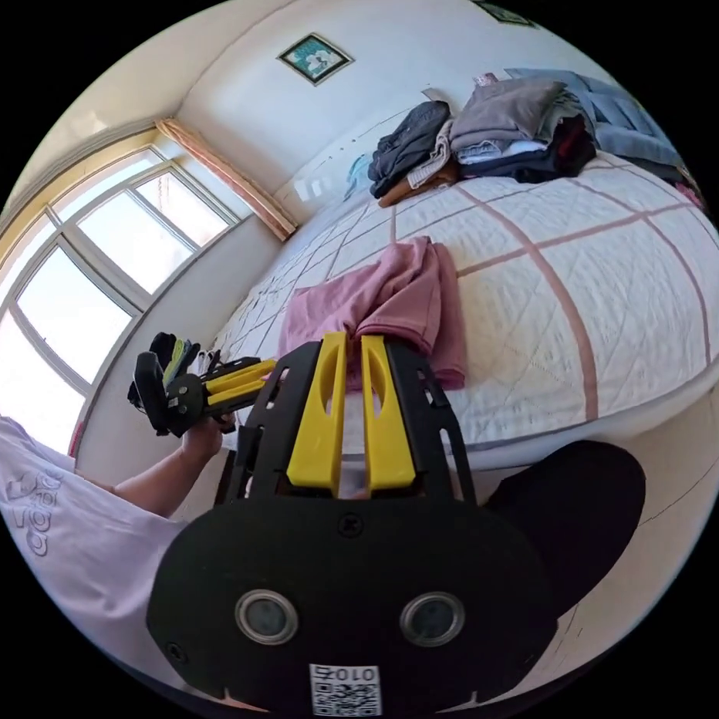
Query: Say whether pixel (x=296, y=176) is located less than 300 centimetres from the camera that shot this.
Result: Yes.
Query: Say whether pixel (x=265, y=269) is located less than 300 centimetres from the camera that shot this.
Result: Yes.
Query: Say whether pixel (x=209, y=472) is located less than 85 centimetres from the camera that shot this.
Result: No.
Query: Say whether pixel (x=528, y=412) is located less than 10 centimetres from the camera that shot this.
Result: No.
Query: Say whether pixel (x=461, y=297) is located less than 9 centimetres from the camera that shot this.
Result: No.
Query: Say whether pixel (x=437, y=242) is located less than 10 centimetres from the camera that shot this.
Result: No.
